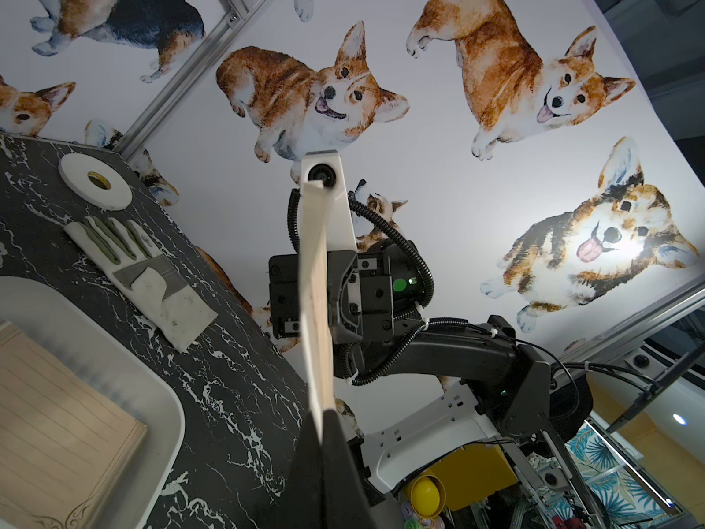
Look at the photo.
<question>Camera distance of the grey-and-white glove at pixel (139, 270)? (Unit: centimetres) Return JSON.</question>
<answer>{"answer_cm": 47.7}</answer>
<question>Tell me the distance from the camera to the surface at (377, 371). (Unit: centimetres) Return JSON.</question>
<answer>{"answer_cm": 33.6}</answer>
<question>In this picture, how far from the camera is the table at pixel (230, 389)? (Unit: centimetres) Return JSON.</question>
<answer>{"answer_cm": 51.5}</answer>
<question>Depth to the surface at (3, 385), please. (Unit: centimetres) Return JSON.</question>
<answer>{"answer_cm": 24.9}</answer>
